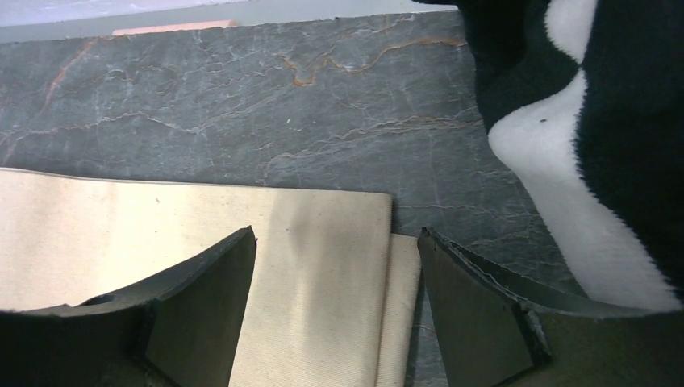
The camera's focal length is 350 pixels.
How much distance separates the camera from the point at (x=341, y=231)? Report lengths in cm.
17.2 centimetres
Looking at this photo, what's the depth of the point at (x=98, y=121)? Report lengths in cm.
26.8 centimetres
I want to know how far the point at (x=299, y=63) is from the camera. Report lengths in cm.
20.3 centimetres
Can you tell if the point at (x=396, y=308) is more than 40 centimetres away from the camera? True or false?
False
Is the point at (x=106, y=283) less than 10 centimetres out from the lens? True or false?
False
